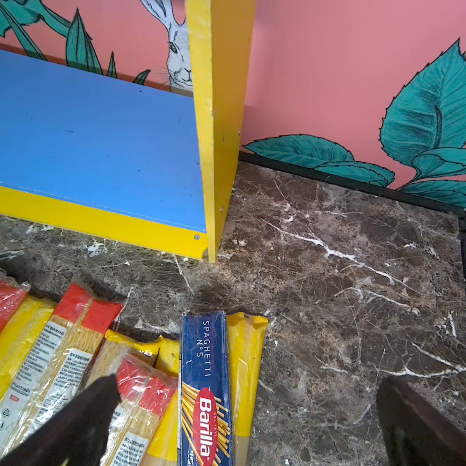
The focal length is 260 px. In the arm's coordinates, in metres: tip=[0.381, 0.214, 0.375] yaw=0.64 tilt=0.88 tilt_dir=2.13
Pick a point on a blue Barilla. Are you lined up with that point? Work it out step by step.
Blue Barilla: at (206, 383)
Going straight down, the gripper lands at: (227, 368)
Gap right in the image ≈ -0.029 m
Gap up in the image ≈ -0.017 m
Image right, in the arm's axes = (cos(yaw), sin(yaw)) = (cos(0.64), sin(0.64)) = (0.802, 0.597)
Image up, in the arm's axes = (-sin(yaw), cos(yaw)) = (-0.597, 0.802)
Move = gap right × image right + gap up × image up = -0.029 × (0.802, 0.597) + (-0.017) × (-0.597, 0.802) = (-0.013, -0.031) m
Target = tip + move = (0.381, 0.214) + (-0.013, -0.031) = (0.368, 0.183) m
Length of the move = √((-0.013)² + (-0.031)²) = 0.034 m
Lined up (within 0.02 m)? 0.034 ≥ 0.02, so no
